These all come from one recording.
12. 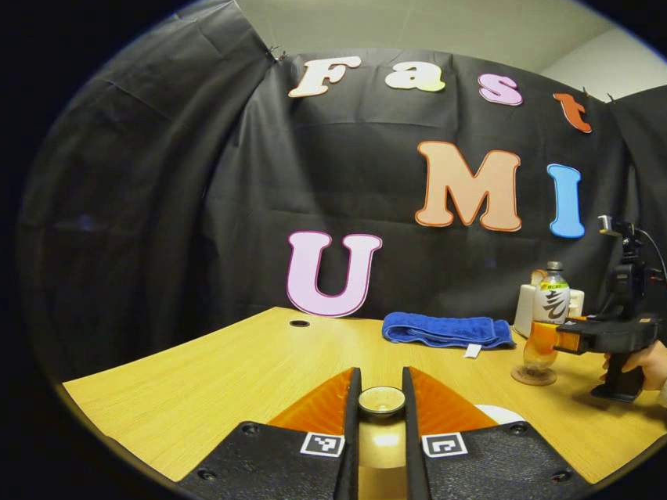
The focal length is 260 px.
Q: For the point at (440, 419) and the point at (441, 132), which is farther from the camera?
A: The point at (441, 132).
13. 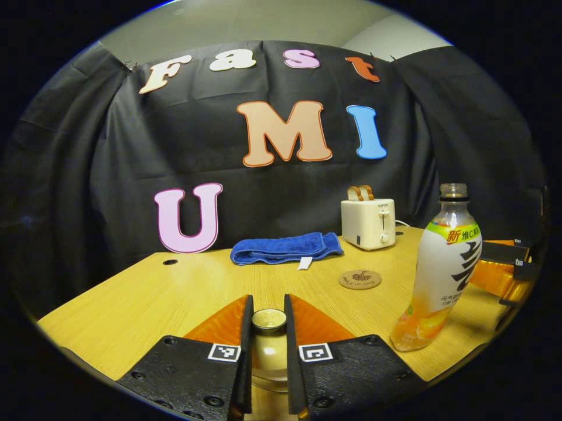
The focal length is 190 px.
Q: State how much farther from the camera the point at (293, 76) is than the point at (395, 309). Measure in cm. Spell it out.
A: Forty-seven centimetres.
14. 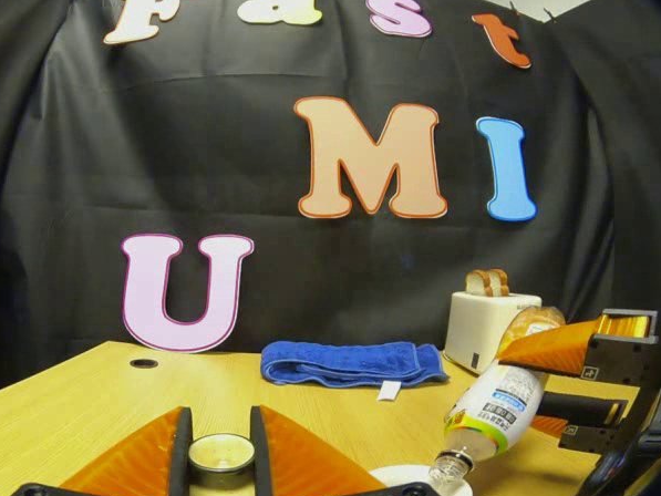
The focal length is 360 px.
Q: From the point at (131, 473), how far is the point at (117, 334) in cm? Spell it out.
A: Seventy centimetres.
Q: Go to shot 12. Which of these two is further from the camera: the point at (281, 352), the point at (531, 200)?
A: The point at (531, 200).
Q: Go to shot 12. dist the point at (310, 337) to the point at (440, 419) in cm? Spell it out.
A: Forty-eight centimetres.
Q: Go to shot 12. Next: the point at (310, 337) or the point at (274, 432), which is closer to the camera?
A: The point at (274, 432).
